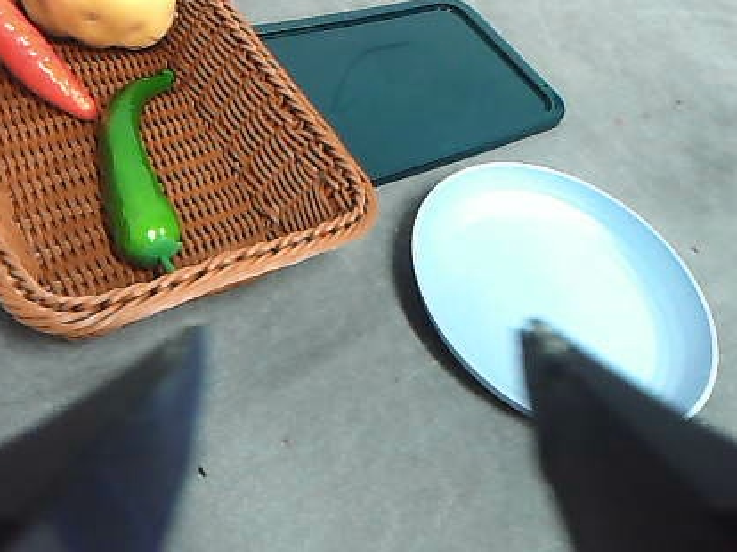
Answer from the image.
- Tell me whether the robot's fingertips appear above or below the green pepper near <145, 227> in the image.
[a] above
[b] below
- [b] below
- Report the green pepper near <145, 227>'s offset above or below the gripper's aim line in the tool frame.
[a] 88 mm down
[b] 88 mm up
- [a] 88 mm down
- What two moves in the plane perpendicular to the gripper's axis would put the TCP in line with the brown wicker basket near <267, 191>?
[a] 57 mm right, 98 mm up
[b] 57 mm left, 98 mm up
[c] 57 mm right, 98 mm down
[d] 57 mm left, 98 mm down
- [d] 57 mm left, 98 mm down
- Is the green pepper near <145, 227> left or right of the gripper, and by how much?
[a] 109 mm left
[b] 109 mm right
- [a] 109 mm left
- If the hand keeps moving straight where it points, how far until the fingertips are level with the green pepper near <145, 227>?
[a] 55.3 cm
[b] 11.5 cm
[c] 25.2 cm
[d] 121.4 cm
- [c] 25.2 cm
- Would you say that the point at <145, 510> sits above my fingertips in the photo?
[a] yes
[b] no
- [b] no
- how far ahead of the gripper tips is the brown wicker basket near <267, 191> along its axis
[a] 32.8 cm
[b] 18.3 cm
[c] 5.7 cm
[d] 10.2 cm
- [a] 32.8 cm
